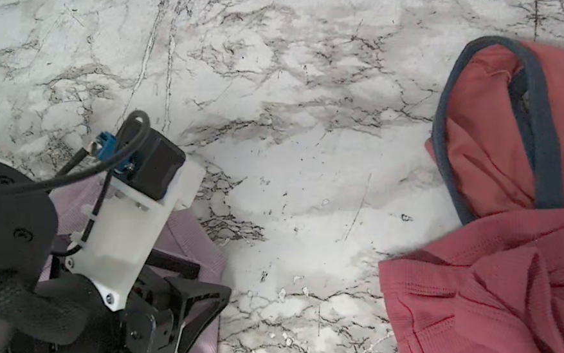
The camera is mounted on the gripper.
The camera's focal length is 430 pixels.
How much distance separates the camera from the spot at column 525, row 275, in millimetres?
Measured from the camera, the spot at column 525, row 275 is 210 mm away.

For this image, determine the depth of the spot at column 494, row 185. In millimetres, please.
The camera is separated from the spot at column 494, row 185 by 277 mm.

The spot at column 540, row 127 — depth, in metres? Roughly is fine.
The camera is separated from the spot at column 540, row 127 by 0.28 m.

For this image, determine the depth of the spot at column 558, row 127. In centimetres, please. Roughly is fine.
The spot at column 558, row 127 sits 28 cm from the camera.

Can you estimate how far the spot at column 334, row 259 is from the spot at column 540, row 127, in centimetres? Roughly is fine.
The segment joining the spot at column 540, row 127 and the spot at column 334, row 259 has a length of 16 cm.

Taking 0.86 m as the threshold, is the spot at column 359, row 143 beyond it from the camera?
no

